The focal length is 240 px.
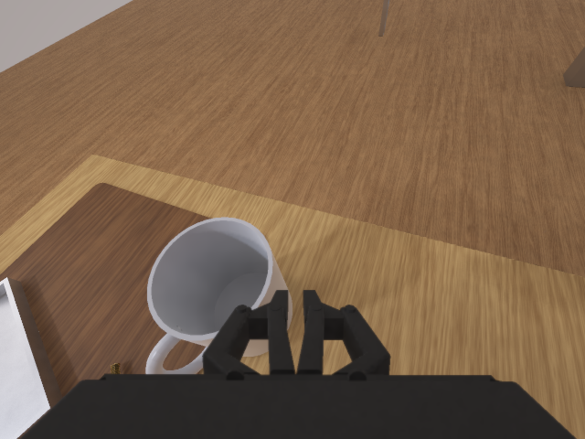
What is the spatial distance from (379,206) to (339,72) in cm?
146.1

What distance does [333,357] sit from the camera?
0.764 feet

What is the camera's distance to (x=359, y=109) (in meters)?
1.818

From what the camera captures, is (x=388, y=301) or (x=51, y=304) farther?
(x=51, y=304)

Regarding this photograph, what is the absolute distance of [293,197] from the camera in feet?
4.700

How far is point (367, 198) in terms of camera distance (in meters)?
1.362

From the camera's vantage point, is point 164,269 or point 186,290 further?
point 186,290

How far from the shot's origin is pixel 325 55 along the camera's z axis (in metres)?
2.344

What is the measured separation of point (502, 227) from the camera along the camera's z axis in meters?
1.177

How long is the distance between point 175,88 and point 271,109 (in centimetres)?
108.6

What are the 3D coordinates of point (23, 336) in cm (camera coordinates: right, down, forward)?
(-28.8, 12.5, 26.1)

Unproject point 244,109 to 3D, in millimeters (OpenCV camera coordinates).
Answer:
(-393, -902, 2001)

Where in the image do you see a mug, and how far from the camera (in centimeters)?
[209,286], 24.9 centimeters

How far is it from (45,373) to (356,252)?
0.346 metres

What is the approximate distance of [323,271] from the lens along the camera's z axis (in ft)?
0.921

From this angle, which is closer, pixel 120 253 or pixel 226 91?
pixel 120 253

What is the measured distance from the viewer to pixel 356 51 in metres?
2.310

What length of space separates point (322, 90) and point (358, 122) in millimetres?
522
